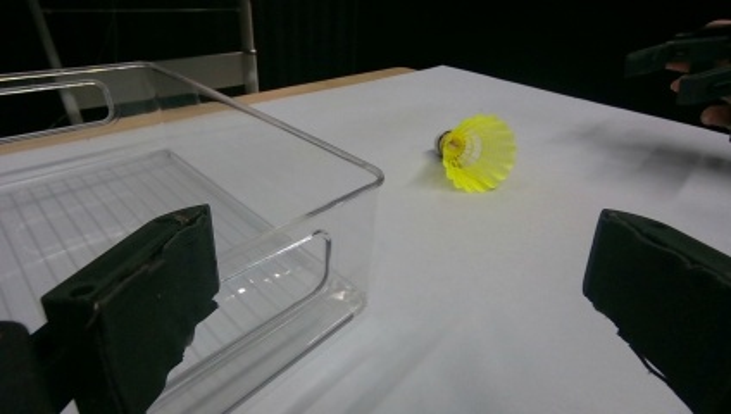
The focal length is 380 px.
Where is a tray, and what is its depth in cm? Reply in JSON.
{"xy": [161, 149], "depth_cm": 33.7}
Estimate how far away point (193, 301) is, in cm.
7.8
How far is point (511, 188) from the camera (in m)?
0.328
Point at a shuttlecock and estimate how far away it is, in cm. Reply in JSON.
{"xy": [476, 147], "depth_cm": 32.6}
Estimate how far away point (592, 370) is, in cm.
18.1
